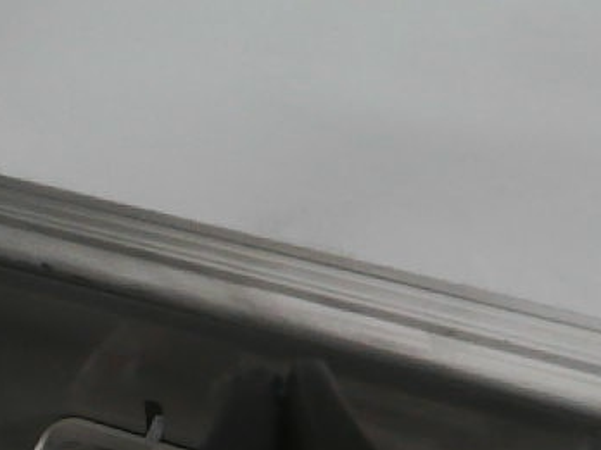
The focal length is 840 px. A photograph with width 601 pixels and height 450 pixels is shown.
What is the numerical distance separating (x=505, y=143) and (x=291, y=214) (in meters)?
0.050

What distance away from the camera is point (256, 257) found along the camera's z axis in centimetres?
18.9

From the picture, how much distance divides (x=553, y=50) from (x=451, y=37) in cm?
2.2

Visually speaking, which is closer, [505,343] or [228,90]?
[505,343]

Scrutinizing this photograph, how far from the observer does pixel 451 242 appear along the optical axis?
185 millimetres

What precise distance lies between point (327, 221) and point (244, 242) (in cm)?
1.9

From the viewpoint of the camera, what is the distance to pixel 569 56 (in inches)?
7.18

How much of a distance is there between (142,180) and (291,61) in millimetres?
45

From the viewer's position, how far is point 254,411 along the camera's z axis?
3.88 inches

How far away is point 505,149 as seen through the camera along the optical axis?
0.184 meters

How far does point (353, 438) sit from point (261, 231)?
10.3 cm

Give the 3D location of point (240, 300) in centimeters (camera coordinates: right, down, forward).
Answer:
(-1.3, 1.7, 18.7)

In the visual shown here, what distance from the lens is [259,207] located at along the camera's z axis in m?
0.193

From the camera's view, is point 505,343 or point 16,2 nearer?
point 505,343

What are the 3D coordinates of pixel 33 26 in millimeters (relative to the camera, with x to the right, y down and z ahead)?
(-66, -49, 207)

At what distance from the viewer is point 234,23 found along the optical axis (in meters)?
0.197

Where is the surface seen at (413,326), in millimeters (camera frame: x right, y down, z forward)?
(24, 21, 179)

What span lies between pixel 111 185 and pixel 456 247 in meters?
0.081

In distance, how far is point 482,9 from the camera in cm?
18.7

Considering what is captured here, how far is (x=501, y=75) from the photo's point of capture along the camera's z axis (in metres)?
0.185
